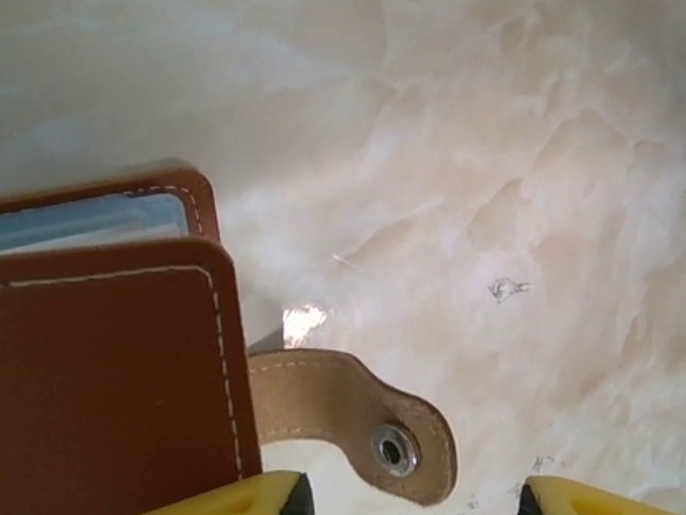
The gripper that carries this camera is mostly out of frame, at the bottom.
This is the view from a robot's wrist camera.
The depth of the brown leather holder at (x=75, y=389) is 3.3 inches.
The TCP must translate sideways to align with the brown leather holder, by 1.7 inches left.
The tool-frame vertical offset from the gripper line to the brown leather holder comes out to 0.8 inches up.
